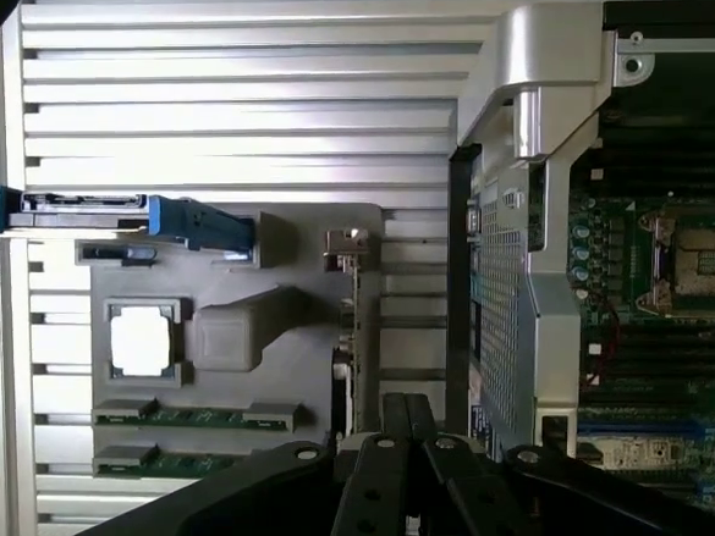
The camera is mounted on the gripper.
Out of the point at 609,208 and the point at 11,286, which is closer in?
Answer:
point at 609,208
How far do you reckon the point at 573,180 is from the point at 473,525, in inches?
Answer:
11.7
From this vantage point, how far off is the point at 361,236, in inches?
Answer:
9.1
